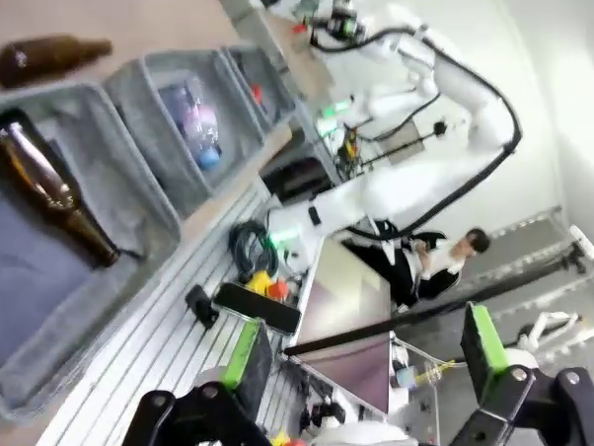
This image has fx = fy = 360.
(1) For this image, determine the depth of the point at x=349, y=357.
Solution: Around 905 mm.
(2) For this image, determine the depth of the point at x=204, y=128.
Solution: Around 575 mm.
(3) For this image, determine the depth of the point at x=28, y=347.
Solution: Around 245 mm.
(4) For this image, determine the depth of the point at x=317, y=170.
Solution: Around 2307 mm.
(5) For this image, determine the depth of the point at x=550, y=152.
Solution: Around 3056 mm.
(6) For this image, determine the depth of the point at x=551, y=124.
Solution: Around 2899 mm.
